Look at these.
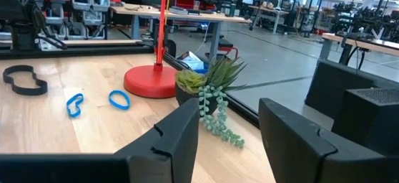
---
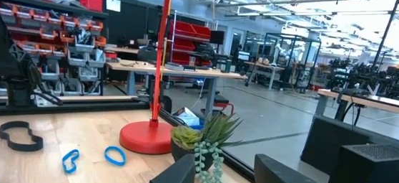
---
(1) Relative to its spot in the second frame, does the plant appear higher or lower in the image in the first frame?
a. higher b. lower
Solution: a
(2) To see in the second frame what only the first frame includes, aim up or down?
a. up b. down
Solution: b
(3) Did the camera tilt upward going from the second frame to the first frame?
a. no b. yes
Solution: a
